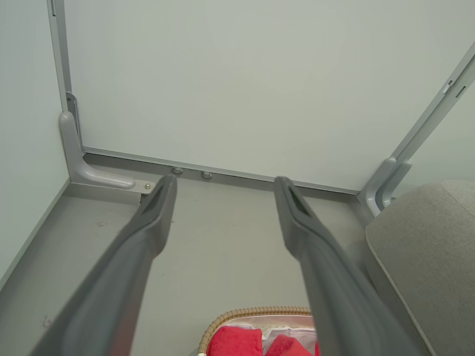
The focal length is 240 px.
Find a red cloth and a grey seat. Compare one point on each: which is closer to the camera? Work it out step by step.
Red cloth: at (236, 341), depth ≈ 34.2 cm
Grey seat: at (450, 261), depth ≈ 42.3 cm
Depths: 34.2 < 42.3
Answer: red cloth
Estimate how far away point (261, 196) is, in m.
0.834
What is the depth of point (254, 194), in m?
0.834
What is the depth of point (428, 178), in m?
0.836
